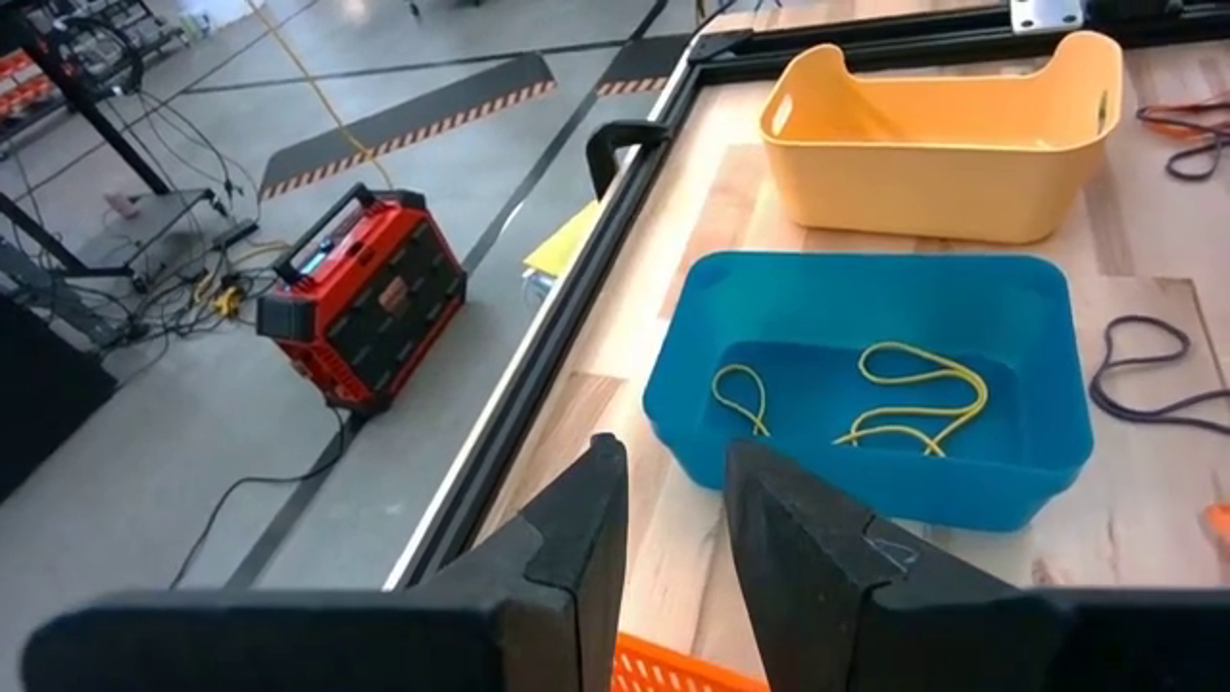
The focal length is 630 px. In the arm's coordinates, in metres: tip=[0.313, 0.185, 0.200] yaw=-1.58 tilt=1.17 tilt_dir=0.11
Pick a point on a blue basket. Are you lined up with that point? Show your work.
Blue basket: pixel (783, 314)
Spot straight below the gripper: below the image
Error right in the image ~ 0.041 m
Error up in the image ~ 0.221 m
Image right, in the arm's axes = (cos(yaw), sin(yaw)) = (cos(-1.58), sin(-1.58)) = (-0.009, -1.000)
Image up, in the arm's axes = (-sin(yaw), cos(yaw)) = (1.000, -0.009)
Move = error right * image right + error up * image up = 0.041 * (-0.009, -1.000) + 0.221 * (1.000, -0.009) = (0.221, -0.043) m
New position = tip + move = (0.313, 0.185) + (0.221, -0.043) = (0.534, 0.142) m
Distance to move = sqrt(0.221**2 + (-0.043)**2) = 0.225 m
Lined up (within 0.02 m)? 0.225 >= 0.02, so no
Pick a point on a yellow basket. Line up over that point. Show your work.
Yellow basket: pixel (946, 156)
Spot straight below the gripper: below the image
Error right in the image ~ 0.149 m
Error up in the image ~ 0.273 m
Image right, in the arm's axes = (cos(yaw), sin(yaw)) = (cos(-1.58), sin(-1.58)) = (-0.009, -1.000)
Image up, in the arm's axes = (-sin(yaw), cos(yaw)) = (1.000, -0.009)
Move = error right * image right + error up * image up = 0.149 * (-0.009, -1.000) + 0.273 * (1.000, -0.009) = (0.272, -0.151) m
New position = tip + move = (0.313, 0.185) + (0.272, -0.151) = (0.585, 0.034) m
Distance to move = sqrt(0.272**2 + (-0.151)**2) = 0.311 m
Lined up before the move (within 0.02 m)? 0.311 >= 0.02, so no
